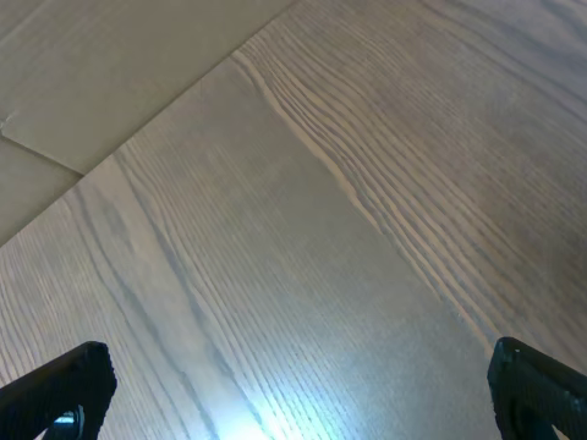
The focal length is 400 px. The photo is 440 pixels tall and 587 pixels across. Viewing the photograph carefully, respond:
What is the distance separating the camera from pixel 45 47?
378 mm

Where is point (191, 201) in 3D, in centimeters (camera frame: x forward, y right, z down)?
(44.5, -11.4, -2.1)

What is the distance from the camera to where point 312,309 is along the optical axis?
14.52 inches

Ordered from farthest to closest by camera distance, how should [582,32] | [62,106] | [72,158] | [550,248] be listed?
[72,158]
[62,106]
[582,32]
[550,248]

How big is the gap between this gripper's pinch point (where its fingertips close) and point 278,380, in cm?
28.6

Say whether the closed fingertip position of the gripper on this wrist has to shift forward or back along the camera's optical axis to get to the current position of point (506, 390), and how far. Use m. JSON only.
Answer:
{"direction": "back", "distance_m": 0.020}

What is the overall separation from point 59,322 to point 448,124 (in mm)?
472

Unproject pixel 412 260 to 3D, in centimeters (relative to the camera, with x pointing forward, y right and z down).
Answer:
(35.5, 10.6, 3.7)

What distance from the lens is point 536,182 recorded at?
13.53 inches

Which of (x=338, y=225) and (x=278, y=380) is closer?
(x=278, y=380)

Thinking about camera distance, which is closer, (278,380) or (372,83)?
(278,380)

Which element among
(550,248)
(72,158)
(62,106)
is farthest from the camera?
(72,158)

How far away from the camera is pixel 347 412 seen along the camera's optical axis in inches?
13.16

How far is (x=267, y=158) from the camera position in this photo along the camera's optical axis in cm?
43.3

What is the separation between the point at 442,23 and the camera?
0.417 meters

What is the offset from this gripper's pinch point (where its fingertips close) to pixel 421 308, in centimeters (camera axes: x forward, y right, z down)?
(24.6, 11.1, 4.2)

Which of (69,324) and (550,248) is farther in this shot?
(69,324)

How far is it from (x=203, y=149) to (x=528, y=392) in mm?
434

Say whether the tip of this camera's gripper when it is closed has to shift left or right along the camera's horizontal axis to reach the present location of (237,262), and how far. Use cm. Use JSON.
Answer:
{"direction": "left", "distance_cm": 5.5}

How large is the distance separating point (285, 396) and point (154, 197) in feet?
0.866

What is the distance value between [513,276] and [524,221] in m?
0.049

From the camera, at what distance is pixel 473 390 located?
8.9 cm

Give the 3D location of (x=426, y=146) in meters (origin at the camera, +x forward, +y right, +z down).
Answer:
(0.383, 0.128, -0.071)

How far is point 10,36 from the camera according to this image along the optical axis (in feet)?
1.168

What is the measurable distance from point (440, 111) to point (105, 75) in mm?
355

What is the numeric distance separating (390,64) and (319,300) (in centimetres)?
25.8

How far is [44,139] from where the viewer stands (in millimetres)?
445
